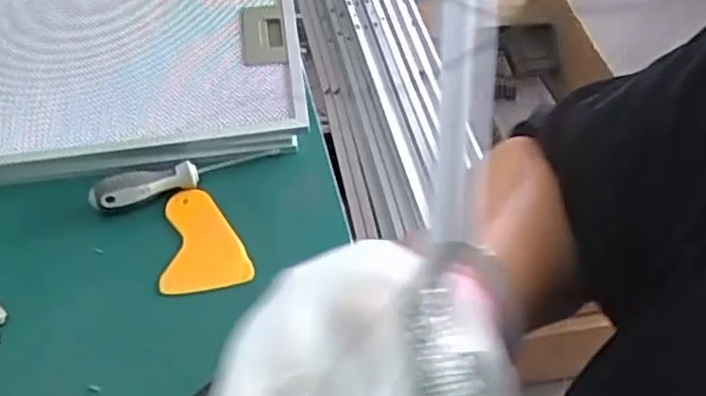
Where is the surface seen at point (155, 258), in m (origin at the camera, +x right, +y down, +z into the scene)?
(-0.156, 0.048, 0.577)

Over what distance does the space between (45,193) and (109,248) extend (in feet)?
0.306

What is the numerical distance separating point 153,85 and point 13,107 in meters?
0.153

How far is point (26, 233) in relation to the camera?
1.989 feet

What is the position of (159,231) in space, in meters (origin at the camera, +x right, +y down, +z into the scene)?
(-0.157, 0.027, 0.591)

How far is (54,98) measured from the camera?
2.711ft

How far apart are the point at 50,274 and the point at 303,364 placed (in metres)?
0.447

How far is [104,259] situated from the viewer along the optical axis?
0.578m

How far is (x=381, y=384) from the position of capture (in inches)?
7.22

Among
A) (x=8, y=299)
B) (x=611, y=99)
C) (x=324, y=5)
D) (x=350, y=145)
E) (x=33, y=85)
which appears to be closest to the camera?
(x=611, y=99)

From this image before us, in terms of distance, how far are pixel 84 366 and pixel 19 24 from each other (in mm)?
434

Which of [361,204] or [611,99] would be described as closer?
[611,99]

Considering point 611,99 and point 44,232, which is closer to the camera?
point 611,99

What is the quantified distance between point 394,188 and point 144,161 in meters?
0.341

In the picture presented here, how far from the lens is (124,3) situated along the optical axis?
2.577ft

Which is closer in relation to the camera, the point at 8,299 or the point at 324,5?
the point at 8,299

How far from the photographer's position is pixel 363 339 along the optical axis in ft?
0.607

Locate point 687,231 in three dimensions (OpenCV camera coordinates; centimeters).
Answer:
(13.5, 1.3, 29.3)

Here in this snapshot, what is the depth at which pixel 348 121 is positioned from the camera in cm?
93.3

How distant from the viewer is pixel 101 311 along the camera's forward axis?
54.9cm

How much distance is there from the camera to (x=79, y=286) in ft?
1.857

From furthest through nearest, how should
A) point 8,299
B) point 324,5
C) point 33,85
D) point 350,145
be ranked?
point 324,5
point 350,145
point 33,85
point 8,299

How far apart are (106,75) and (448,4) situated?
1177 mm
